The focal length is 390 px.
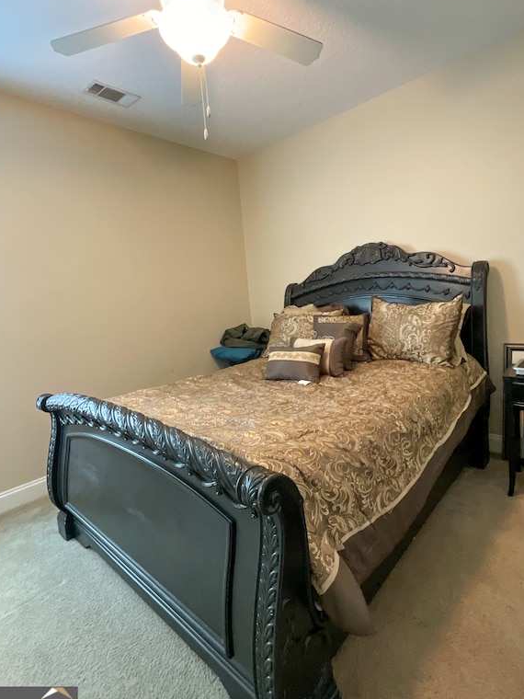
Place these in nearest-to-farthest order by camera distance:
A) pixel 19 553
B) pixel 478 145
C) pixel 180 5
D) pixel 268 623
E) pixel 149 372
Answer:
pixel 268 623, pixel 180 5, pixel 19 553, pixel 478 145, pixel 149 372

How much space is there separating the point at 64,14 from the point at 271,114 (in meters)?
1.59

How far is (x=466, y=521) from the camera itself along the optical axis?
2.13 metres

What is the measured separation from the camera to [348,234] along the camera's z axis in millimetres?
3240

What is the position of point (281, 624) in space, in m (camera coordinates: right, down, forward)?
(0.05, 0.70, 1.04)

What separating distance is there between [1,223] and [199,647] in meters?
2.56

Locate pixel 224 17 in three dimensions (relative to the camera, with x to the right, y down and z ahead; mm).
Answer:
(-135, -1201, 1378)

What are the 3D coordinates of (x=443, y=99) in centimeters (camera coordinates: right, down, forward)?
(122, -168, 261)

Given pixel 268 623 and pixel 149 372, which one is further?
pixel 149 372

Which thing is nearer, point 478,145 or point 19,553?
point 19,553

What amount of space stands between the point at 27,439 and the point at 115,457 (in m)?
1.40

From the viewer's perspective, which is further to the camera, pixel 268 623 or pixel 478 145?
pixel 478 145

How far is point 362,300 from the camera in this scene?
3.08 metres

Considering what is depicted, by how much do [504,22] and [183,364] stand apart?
10.4 feet

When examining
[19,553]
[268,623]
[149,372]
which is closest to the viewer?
[268,623]

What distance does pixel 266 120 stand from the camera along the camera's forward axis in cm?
308

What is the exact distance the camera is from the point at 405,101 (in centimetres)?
277

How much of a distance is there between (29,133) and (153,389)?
1897 mm

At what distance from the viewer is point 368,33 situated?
6.89ft

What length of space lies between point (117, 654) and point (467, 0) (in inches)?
130

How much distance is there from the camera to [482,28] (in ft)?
7.17

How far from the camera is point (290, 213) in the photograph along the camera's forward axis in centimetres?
360

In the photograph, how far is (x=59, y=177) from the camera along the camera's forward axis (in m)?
2.69
